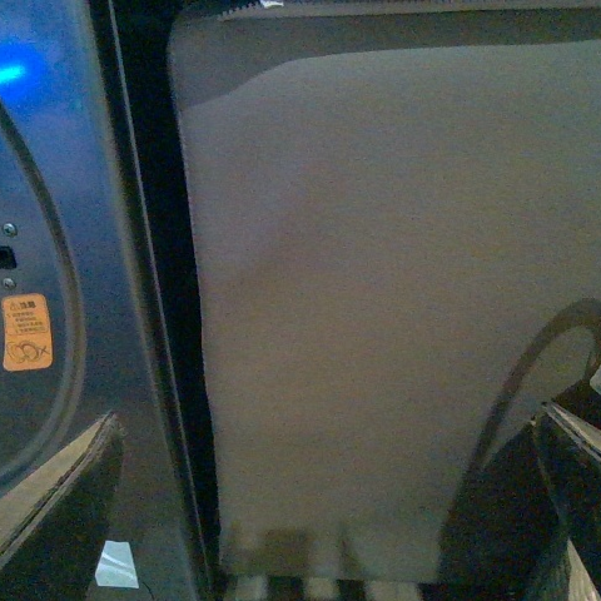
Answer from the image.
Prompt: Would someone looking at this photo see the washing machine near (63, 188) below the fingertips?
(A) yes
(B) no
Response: B

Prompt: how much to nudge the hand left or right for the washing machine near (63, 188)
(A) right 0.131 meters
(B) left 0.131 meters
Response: B

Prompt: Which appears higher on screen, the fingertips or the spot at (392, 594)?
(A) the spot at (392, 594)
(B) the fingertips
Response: B

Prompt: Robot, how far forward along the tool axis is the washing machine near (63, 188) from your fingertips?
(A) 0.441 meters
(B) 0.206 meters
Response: B

